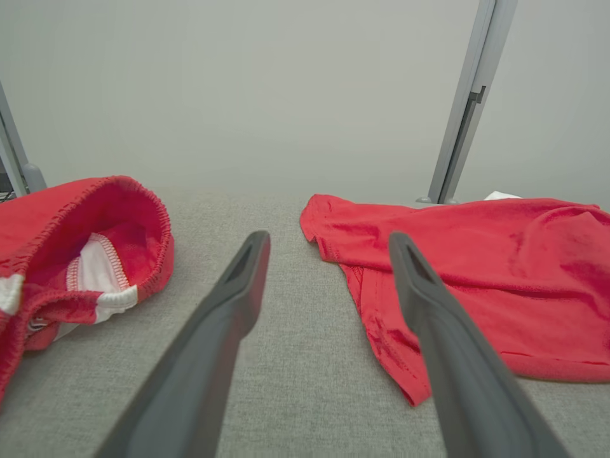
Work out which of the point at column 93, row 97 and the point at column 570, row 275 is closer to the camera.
point at column 570, row 275
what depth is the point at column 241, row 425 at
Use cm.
18.2
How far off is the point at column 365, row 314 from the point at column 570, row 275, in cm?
22.1
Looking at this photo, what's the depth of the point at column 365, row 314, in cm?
24.0
